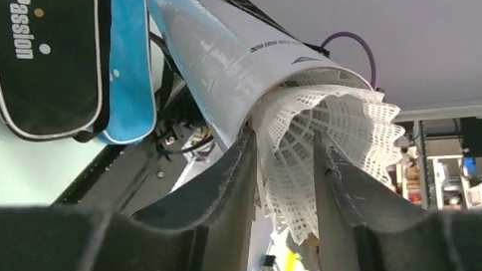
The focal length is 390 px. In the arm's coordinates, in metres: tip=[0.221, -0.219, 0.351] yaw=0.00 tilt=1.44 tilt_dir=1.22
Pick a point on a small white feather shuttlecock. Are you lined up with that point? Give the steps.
Small white feather shuttlecock: at (352, 114)
Where the gripper would land if lowered vertically: (282, 135)
Error right in the picture ≈ 0.020 m
Error up in the picture ≈ 0.011 m
Picture right, in the arm's axes = (cos(yaw), sin(yaw)) = (cos(0.00), sin(0.00)) = (1.000, 0.000)
Picture up, in the arm's axes = (-sin(yaw), cos(yaw)) = (0.000, 1.000)
Move = error right × picture right + error up × picture up = 0.020 × (1.000, 0.000) + 0.011 × (0.000, 1.000) = (0.020, 0.011) m
Target = tip + move = (0.221, -0.219) + (0.020, 0.011) = (0.241, -0.208) m
Length of the move = √(0.020² + 0.011²) = 0.023 m
Lined up (within 0.02 m)? 0.023 ≥ 0.02, so no
